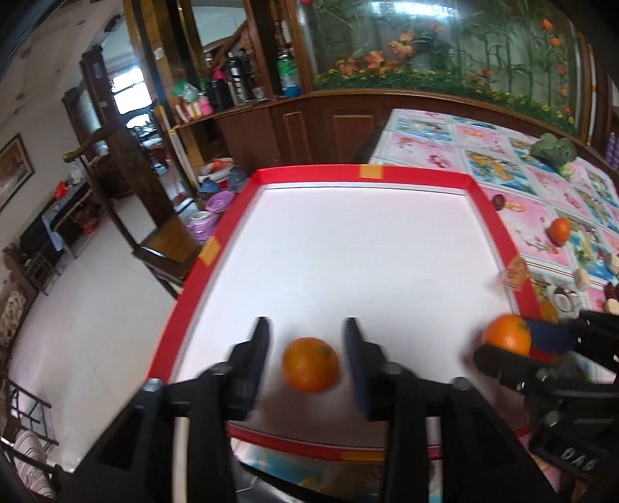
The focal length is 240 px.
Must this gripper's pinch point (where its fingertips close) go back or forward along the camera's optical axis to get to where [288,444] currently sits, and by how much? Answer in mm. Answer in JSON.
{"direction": "back", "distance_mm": 29}

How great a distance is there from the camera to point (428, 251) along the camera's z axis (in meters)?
0.189

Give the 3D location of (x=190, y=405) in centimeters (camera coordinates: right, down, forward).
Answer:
(-3.9, 4.8, 6.2)

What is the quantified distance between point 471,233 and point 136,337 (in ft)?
5.038

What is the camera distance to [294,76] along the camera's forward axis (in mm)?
1077

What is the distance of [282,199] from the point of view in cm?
26.4

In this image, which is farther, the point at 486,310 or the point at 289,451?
the point at 486,310

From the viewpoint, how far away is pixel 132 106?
262.6cm

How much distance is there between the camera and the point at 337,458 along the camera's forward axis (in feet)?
0.287

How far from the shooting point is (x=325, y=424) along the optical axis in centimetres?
11.4

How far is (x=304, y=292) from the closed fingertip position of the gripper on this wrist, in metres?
0.048

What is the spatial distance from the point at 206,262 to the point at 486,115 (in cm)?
142.6

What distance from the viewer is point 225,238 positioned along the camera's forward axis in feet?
0.713

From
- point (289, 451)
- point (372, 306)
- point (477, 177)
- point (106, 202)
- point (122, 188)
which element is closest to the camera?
point (289, 451)

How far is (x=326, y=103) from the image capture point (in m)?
1.168

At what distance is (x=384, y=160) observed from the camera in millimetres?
315

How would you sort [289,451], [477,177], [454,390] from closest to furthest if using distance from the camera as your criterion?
[454,390] → [289,451] → [477,177]

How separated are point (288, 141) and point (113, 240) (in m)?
2.204

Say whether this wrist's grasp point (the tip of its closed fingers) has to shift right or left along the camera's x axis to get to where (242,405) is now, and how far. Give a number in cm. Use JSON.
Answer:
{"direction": "left", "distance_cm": 2.1}

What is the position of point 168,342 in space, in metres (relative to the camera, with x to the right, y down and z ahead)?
(-0.096, 0.056, 0.139)

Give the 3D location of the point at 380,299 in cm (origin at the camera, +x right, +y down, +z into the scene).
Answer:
(5.3, 2.7, 16.5)

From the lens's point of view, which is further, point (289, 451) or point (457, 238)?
point (457, 238)

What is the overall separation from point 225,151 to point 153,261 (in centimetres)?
152.4

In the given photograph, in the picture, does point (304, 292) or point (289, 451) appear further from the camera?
point (304, 292)

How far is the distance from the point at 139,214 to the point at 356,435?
117.15 inches

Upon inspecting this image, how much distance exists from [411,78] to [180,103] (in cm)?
158.1

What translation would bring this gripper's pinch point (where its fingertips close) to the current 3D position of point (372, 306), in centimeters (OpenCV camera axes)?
(4.6, -0.3, 3.1)
